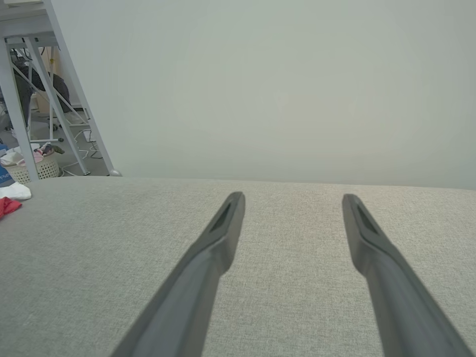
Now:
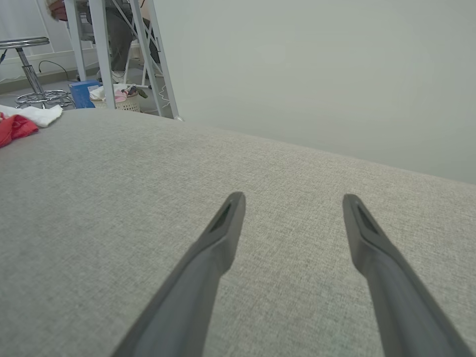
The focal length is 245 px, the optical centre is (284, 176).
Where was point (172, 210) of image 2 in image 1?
[158, 231]
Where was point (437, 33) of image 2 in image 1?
[292, 99]
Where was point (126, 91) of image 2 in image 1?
[40, 151]
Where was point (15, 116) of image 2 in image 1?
[4, 198]
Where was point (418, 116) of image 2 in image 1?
[295, 146]
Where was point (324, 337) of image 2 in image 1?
[239, 255]
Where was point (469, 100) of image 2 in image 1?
[320, 134]
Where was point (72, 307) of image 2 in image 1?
[131, 276]
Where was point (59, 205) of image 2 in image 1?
[88, 244]
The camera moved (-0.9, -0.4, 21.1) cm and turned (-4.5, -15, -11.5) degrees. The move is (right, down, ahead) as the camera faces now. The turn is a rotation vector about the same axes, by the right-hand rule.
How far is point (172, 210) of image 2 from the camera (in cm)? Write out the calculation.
Match in image 1: (158, 231)
Lens distortion: small
With the camera's turn undone = (158, 231) rotated by (4.5, 15, 11.5) degrees = (226, 190)
Parallax in x = 226 - 172 = 54 px
Pixels from centre = 226 - 284 = -58 px
Depth = (focal length * move right - pixels from centre * move ahead) / parallax = (245 * (-0.9) - (-58) * 21.1) / 54 = (-220.5 - (-1223.8)) / 54 = 1003.3 / 54 = 18.6 cm
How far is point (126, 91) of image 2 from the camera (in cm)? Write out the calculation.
Match in image 1: (40, 151)
Lens distortion: too large to triangulate
Depth by eye: about 132.5 cm
